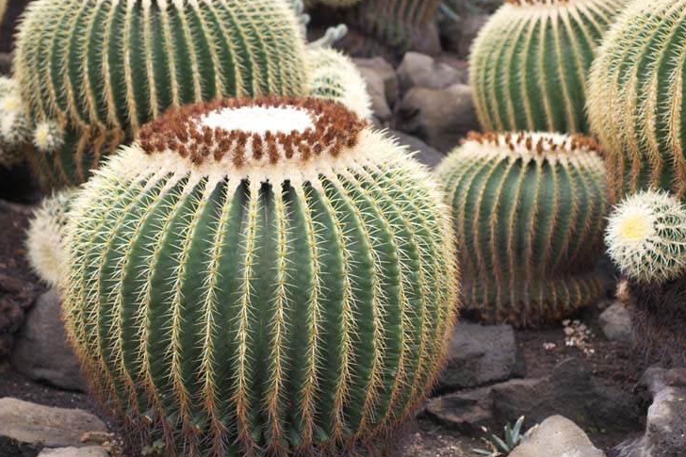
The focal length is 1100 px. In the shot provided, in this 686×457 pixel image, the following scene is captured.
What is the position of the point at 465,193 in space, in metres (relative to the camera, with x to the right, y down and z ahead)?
(0.53, -0.15, 4.81)

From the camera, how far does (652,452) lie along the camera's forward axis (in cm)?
325

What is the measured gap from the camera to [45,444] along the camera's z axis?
3.60 m

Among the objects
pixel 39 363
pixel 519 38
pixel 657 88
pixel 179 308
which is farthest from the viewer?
pixel 519 38

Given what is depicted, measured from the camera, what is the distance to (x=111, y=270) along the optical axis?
3147 millimetres

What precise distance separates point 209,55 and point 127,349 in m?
1.55

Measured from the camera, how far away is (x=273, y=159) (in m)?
3.05

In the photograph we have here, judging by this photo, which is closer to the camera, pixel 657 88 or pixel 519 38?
pixel 657 88

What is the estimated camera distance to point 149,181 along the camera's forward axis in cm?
315

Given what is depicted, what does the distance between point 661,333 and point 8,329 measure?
8.42ft

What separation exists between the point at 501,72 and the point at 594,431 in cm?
238

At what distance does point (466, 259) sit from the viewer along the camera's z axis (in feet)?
16.1

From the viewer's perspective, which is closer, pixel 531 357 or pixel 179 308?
pixel 179 308

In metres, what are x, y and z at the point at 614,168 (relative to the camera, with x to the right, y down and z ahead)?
(1.01, -0.22, 4.07)

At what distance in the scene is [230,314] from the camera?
301cm

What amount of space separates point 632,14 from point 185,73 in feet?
5.63

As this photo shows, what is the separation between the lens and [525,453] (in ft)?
11.7

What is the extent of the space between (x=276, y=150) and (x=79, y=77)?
5.38ft

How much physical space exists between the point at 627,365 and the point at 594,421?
391mm

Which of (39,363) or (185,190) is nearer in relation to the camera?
(185,190)

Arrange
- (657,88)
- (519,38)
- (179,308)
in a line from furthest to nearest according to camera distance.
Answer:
(519,38) > (657,88) > (179,308)

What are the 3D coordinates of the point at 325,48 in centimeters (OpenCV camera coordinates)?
(-10, -107, 654)

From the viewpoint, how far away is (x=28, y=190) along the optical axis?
5.94 m
